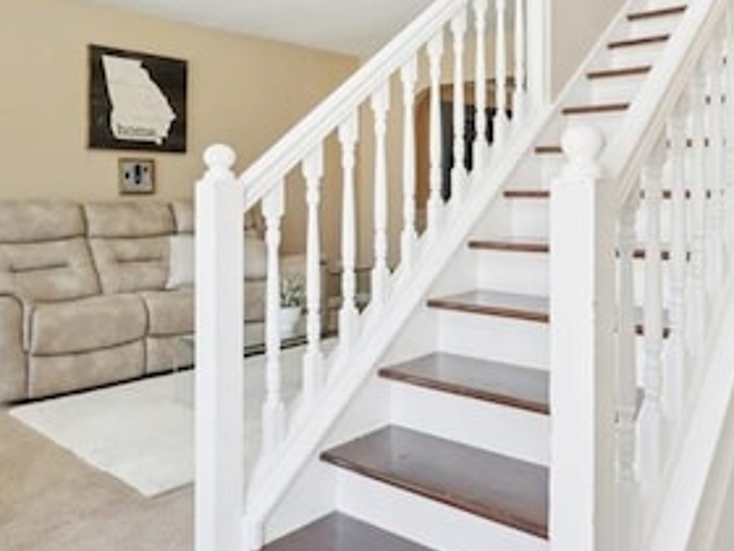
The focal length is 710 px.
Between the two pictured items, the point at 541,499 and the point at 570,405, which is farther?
the point at 541,499

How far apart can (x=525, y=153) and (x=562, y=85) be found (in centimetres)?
46

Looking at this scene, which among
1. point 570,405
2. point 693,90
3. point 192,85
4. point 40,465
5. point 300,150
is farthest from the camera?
point 192,85

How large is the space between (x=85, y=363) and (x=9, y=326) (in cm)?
43

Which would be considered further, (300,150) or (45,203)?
(45,203)

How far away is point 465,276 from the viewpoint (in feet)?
7.99

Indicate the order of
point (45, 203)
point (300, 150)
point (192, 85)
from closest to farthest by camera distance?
point (300, 150), point (45, 203), point (192, 85)

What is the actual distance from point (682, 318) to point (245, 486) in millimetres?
1201

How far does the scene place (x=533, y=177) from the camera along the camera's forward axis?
2741 mm

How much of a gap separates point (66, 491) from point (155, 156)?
10.5ft

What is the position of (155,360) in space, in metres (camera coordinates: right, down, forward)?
(-1.20, 0.47, 4.54)

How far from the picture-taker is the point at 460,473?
179 cm

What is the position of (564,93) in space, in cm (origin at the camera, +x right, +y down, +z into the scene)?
(87, -79, 292)

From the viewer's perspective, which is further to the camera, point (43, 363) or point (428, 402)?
point (43, 363)

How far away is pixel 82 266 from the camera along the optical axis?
4758 millimetres

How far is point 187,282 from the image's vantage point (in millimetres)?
4897

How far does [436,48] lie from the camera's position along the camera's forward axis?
2343 millimetres

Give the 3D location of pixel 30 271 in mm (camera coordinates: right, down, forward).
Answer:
(-1936, -58, 4595)

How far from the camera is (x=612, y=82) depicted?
297cm

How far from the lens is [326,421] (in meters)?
1.99

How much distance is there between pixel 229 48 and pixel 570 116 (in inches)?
147

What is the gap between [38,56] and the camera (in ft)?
16.0

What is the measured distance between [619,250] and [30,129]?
4.60m
